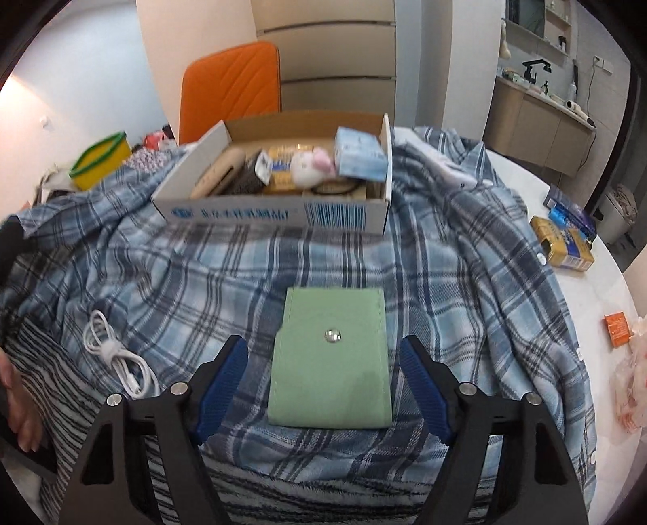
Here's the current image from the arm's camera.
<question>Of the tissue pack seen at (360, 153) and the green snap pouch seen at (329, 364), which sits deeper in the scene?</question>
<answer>tissue pack</answer>
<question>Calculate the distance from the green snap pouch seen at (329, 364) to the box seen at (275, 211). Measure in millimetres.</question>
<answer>131</answer>
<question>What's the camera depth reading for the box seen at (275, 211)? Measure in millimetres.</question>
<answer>203</answer>
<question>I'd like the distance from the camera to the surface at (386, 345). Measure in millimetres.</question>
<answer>147</answer>
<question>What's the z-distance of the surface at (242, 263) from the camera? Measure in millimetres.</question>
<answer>202</answer>
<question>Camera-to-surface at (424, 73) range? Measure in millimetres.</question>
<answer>950</answer>
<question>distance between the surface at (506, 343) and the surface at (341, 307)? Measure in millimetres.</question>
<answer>119</answer>
